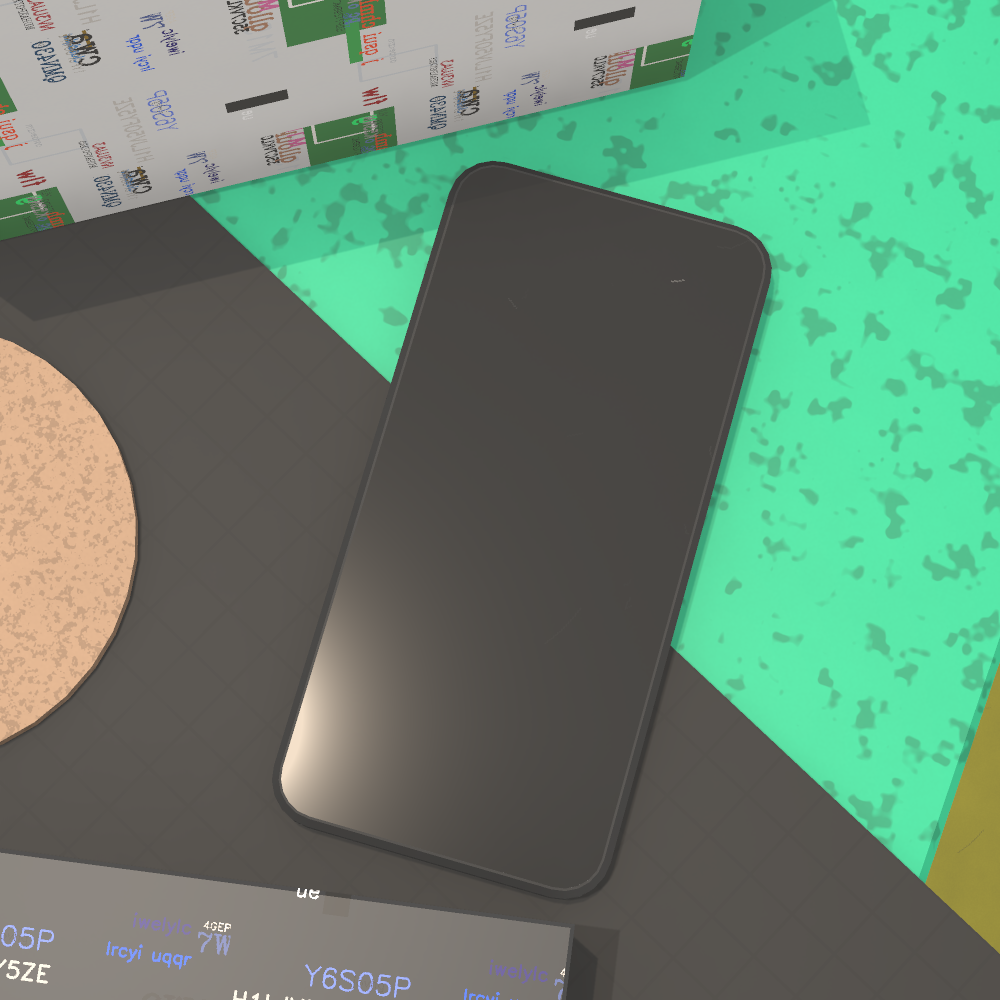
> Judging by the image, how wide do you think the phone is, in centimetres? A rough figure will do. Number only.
7
